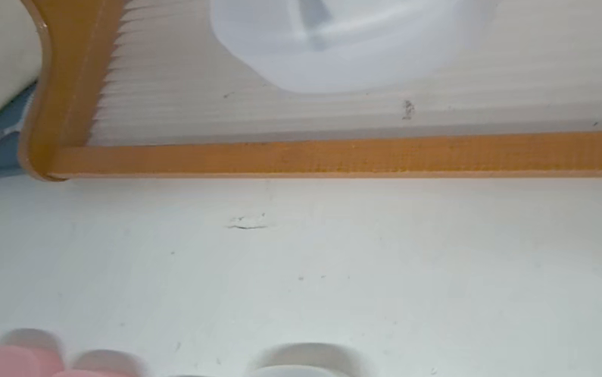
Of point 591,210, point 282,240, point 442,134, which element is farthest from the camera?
point 282,240

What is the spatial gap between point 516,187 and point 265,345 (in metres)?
0.16

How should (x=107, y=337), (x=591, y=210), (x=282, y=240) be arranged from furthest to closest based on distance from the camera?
1. (x=107, y=337)
2. (x=282, y=240)
3. (x=591, y=210)

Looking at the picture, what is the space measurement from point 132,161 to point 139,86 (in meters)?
0.06

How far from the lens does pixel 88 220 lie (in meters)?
0.40

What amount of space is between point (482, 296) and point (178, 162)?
0.654 ft

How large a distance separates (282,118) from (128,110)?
130 mm

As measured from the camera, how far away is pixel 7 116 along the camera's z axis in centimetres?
45.8

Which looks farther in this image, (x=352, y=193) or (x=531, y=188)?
(x=352, y=193)

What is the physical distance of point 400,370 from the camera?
25.5cm

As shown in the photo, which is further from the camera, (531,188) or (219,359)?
(219,359)

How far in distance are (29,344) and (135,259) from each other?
99 mm

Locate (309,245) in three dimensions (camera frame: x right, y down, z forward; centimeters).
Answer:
(0.8, 3.1, 30.0)

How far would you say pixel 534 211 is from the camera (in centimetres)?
23.9

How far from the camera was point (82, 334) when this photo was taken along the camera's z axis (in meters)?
0.37

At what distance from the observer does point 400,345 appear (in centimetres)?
25.8

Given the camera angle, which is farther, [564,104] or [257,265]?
[257,265]

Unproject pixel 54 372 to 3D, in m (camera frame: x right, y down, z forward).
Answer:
(-0.153, 0.111, 0.365)

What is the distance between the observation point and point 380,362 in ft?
0.86

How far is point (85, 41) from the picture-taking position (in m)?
0.43

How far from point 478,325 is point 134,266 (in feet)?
0.76

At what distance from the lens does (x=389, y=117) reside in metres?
0.28

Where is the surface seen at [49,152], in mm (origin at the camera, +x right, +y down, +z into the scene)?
(-174, -24, 405)
